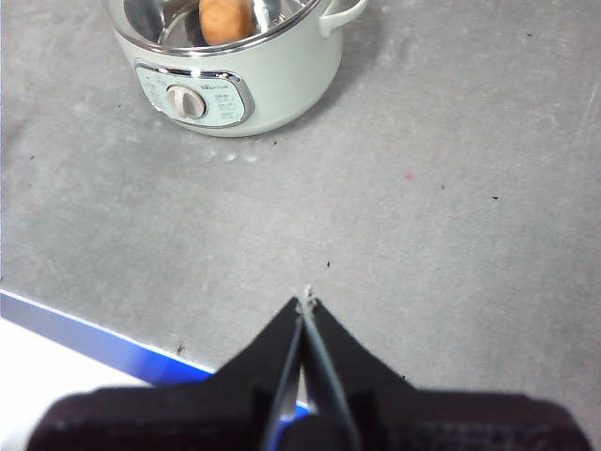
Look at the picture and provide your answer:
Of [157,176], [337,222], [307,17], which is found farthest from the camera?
[157,176]

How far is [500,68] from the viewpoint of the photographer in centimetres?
50.7

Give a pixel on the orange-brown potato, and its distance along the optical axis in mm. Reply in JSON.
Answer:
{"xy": [226, 19], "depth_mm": 455}

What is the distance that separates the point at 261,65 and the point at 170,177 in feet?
0.564

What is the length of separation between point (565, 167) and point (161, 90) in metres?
0.419

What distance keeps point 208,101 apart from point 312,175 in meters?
0.132

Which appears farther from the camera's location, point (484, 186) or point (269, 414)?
point (484, 186)

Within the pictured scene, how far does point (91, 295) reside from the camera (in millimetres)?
427

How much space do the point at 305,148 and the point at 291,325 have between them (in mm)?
392

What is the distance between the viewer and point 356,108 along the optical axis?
50.2cm

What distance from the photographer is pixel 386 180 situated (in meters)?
0.455

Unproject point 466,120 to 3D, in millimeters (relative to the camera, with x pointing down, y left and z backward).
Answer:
(-117, -178, -479)

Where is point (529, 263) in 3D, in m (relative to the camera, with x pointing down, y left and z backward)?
(0.037, -0.208, -0.401)

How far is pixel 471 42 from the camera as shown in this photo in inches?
20.83

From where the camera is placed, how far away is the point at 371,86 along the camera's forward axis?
514 mm

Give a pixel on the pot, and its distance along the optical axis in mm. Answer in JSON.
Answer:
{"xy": [236, 79], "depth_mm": 396}

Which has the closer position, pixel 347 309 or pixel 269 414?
pixel 269 414

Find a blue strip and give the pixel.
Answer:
(85, 329)

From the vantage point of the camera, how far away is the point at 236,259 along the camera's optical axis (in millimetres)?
431

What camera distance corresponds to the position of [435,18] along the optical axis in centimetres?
55.4
